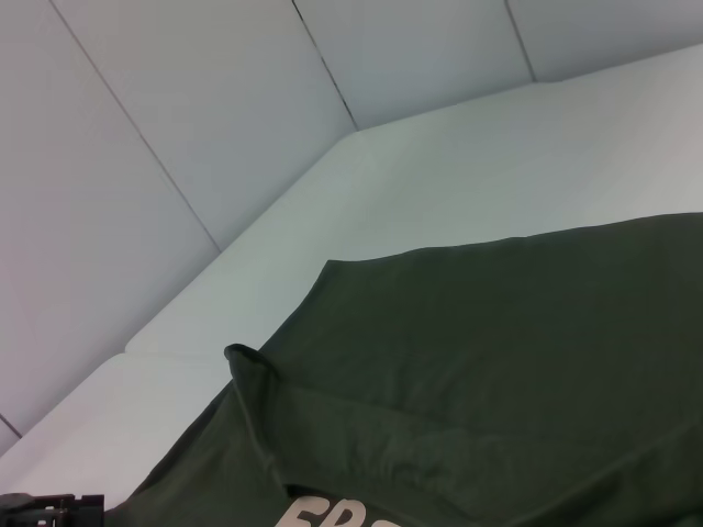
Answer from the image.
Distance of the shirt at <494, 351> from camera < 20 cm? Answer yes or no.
no
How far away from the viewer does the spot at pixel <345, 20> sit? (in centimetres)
about 109.8 cm
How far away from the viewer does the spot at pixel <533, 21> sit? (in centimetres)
about 92.0 cm
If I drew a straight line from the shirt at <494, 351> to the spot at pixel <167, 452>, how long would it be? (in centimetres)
about 33.2 cm
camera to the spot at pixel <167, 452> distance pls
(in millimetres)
about 639 mm
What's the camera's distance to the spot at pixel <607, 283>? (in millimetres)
about 520 mm
